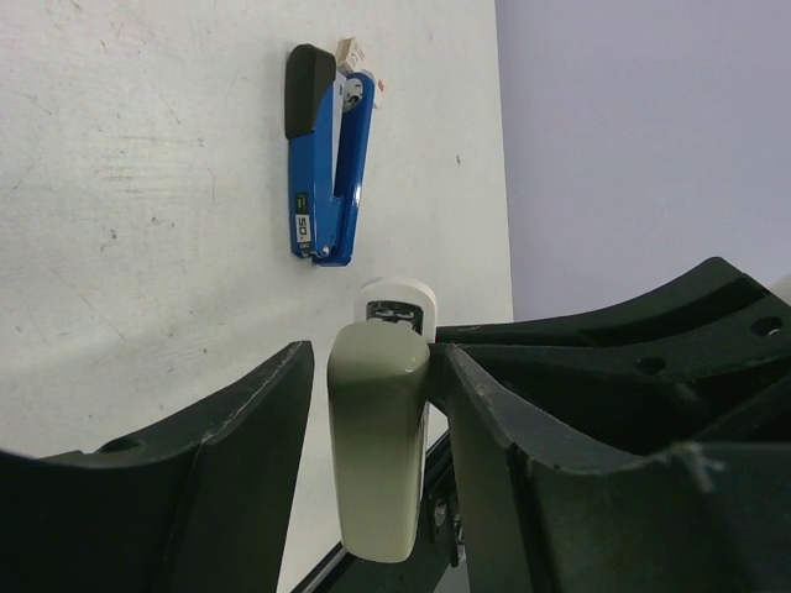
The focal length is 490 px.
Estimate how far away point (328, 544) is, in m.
0.39
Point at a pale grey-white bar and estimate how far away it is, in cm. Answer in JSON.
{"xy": [377, 470], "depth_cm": 15.0}
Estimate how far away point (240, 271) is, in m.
0.31
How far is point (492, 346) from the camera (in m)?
0.17
